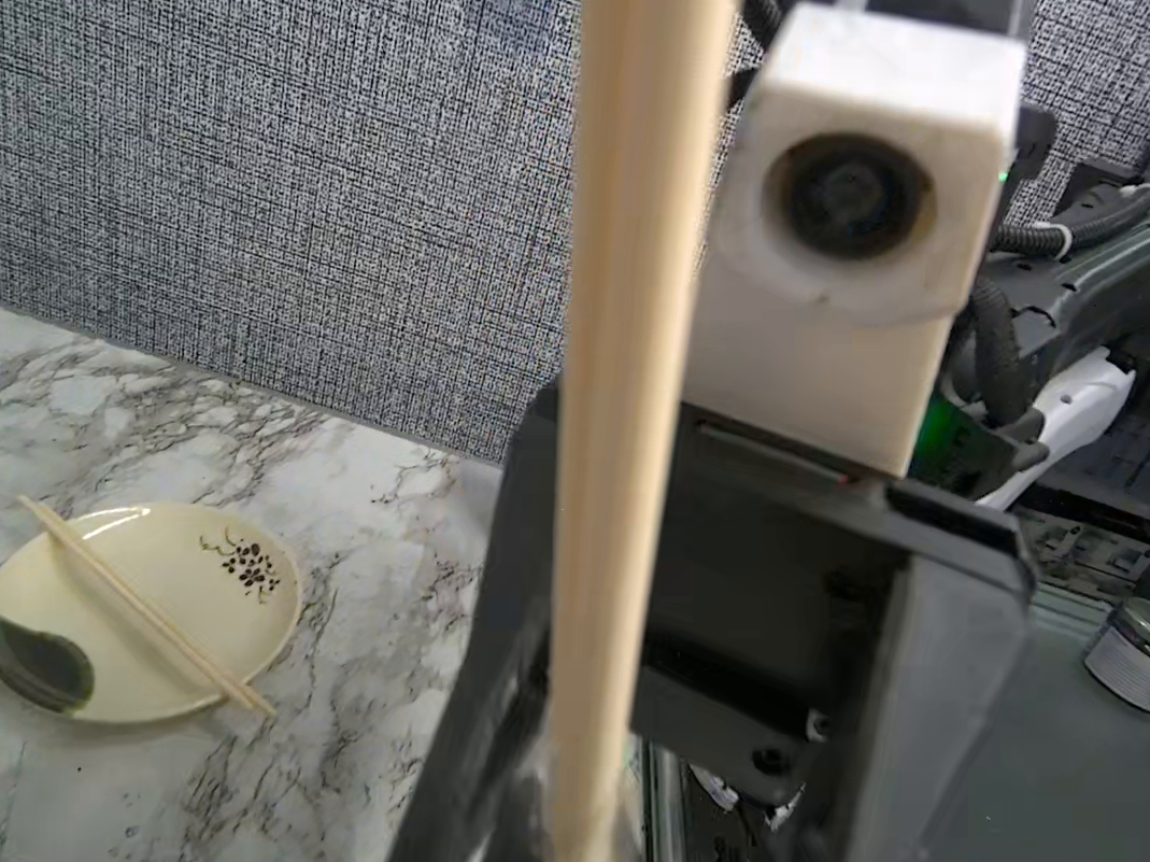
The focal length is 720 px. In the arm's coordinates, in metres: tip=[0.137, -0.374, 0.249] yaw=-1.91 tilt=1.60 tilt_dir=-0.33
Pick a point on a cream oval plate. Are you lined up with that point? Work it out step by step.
Cream oval plate: at (72, 652)
Spot straight below the gripper: below the picture
Offset right in the picture ≈ -0.174 m
Offset up in the picture ≈ 0.201 m
Picture right, in the arm's axes = (cos(yaw), sin(yaw)) = (cos(-1.91), sin(-1.91)) = (-0.333, -0.943)
Picture up, in the arm's axes = (-sin(yaw), cos(yaw)) = (0.943, -0.333)
Move = offset right × picture right + offset up × picture up = -0.174 × (-0.333, -0.943) + 0.201 × (0.943, -0.333) = (0.247, 0.097) m
Goal = tip + move = (0.137, -0.374) + (0.247, 0.097) = (0.384, -0.277) m
Length of the move = √(0.247² + 0.097²) = 0.265 m
Lined up (within 0.02 m)? 0.265 ≥ 0.02, so no
